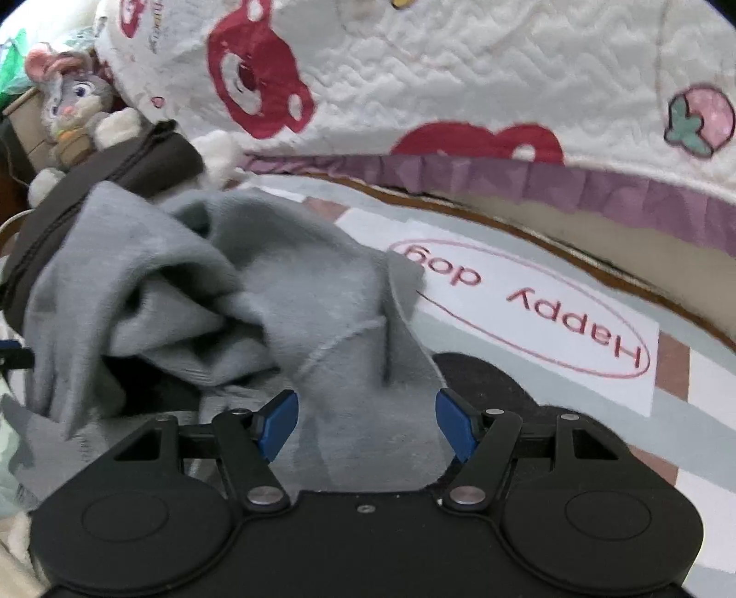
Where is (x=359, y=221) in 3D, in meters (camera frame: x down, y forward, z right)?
(-0.107, 0.374, -0.006)

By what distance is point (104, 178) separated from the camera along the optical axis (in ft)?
0.99

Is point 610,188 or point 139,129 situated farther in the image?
point 139,129

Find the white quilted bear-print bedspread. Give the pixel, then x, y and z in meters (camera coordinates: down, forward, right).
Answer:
(460,92), at (-0.210, 0.262, 0.090)

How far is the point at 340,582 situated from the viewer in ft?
0.12

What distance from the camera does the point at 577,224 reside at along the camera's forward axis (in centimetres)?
28.7

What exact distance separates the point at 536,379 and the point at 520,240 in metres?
0.16

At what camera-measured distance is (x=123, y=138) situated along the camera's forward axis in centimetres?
53.4

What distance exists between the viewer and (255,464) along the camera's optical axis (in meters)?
0.06

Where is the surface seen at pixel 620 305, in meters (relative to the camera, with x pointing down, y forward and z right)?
(-0.010, 0.264, 0.250)

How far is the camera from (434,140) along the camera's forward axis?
32.0 centimetres

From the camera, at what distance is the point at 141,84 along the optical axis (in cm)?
51.1

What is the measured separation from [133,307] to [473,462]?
167mm

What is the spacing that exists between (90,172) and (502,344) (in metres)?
0.54

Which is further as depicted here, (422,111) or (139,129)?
(139,129)

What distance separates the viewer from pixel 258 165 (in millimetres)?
496

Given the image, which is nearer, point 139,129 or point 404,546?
point 404,546

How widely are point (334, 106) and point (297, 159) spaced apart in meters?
0.13
